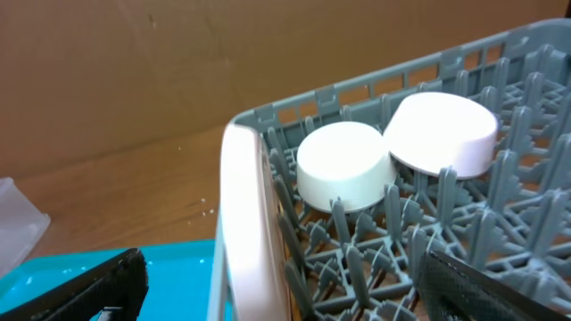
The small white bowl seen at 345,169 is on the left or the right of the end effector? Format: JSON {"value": "right"}
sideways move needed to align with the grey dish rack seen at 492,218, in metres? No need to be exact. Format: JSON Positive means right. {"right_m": 0.16}
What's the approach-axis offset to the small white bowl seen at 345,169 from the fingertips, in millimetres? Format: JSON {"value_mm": 193}
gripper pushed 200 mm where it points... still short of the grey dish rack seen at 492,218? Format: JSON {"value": false}
